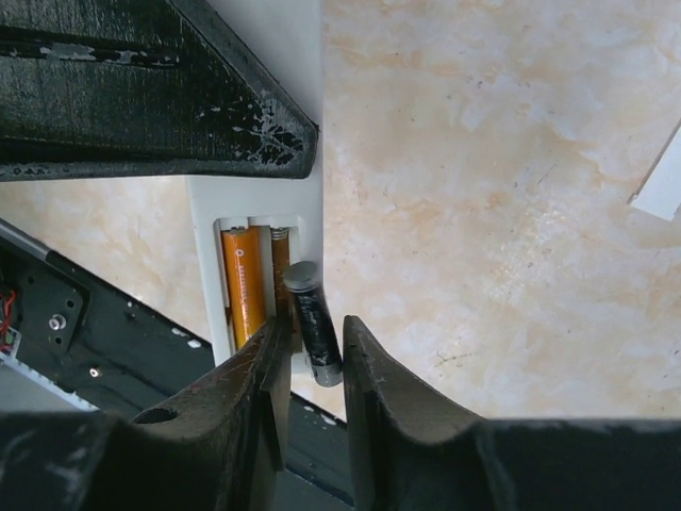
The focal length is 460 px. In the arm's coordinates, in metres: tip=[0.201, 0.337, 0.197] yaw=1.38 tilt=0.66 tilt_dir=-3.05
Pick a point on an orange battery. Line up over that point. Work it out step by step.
Orange battery: pixel (239, 238)
Where the gripper would land: (313, 322)
Error right in the picture ≈ -0.016 m
Error up in the picture ≈ 0.031 m
Picture right, in the arm's axes = (cos(yaw), sin(yaw)) = (cos(1.38), sin(1.38)) = (0.190, 0.982)
Picture up, in the arm's axes = (-sin(yaw), cos(yaw)) = (-0.982, 0.190)
Move = error right · picture right + error up · picture up = -0.016 · (0.190, 0.982) + 0.031 · (-0.982, 0.190) = (-0.033, -0.010) m
Goal = tip + move = (0.201, 0.337) + (-0.033, -0.010) = (0.168, 0.327) m
Distance to move = √((-0.033)² + (-0.010)²) = 0.034 m
Lined up to begin with (within 0.02 m)? 0.034 ≥ 0.02, so no
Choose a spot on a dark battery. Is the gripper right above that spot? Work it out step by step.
Dark battery: pixel (301, 274)
Where the gripper would land: (313, 322)
Error right in the picture ≈ 0.000 m
Error up in the picture ≈ 0.020 m
Picture right, in the arm's axes = (cos(yaw), sin(yaw)) = (cos(1.38), sin(1.38)) = (0.190, 0.982)
Picture up, in the arm's axes = (-sin(yaw), cos(yaw)) = (-0.982, 0.190)
Move = error right · picture right + error up · picture up = 0.000 · (0.190, 0.982) + 0.020 · (-0.982, 0.190) = (-0.020, 0.004) m
Goal = tip + move = (0.201, 0.337) + (-0.020, 0.004) = (0.181, 0.341) m
Distance to move = √((-0.020)² + 0.004²) = 0.02040 m
Lined up (within 0.02 m)? 0.02040 ≥ 0.02, so no
